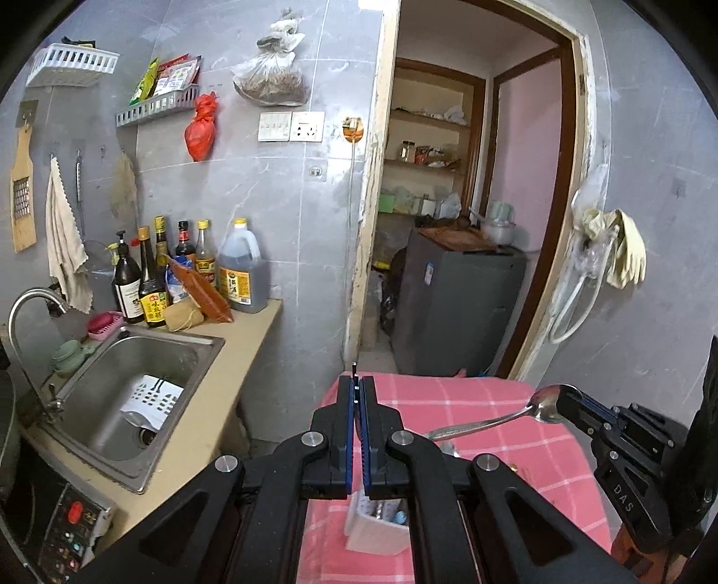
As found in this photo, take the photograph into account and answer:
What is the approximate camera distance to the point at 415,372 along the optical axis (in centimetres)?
144.4

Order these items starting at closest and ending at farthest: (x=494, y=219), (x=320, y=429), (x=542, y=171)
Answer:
1. (x=320, y=429)
2. (x=542, y=171)
3. (x=494, y=219)

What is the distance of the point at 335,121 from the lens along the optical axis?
58.9cm

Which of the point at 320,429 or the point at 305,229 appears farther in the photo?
the point at 305,229

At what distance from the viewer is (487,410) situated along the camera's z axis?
1.578ft

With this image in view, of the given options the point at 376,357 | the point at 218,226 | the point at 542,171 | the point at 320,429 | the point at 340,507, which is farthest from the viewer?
the point at 376,357

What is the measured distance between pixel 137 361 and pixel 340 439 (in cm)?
78.4

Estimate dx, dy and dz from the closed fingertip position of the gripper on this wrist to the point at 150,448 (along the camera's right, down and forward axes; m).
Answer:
(-0.336, 0.188, 0.189)

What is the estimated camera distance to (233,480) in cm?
5.5

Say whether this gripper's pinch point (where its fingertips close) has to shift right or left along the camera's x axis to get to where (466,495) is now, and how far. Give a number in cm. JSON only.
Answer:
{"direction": "right", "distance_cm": 3.0}

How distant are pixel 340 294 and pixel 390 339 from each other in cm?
116.2

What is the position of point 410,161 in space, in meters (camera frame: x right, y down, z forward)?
(0.399, -1.085, 1.749)

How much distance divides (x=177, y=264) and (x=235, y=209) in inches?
9.58

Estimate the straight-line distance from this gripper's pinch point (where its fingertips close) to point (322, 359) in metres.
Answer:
0.820

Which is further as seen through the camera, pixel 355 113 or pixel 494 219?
pixel 494 219

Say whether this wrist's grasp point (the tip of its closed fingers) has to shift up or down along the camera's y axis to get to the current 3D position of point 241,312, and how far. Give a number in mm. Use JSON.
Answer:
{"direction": "up", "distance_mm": 35}

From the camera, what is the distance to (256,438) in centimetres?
115.4

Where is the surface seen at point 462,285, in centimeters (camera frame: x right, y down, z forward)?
(49.7, -12.7, 120.2)

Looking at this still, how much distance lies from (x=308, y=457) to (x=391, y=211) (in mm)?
1892

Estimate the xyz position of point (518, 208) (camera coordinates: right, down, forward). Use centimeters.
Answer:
(91.2, -58.2, 126.7)

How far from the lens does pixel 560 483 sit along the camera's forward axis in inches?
12.37

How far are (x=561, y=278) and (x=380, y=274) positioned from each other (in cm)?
123.4

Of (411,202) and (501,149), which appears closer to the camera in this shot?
(501,149)

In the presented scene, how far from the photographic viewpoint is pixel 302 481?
61mm

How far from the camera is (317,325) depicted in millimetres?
872

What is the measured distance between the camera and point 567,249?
0.736m

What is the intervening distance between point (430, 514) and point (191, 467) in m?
0.427
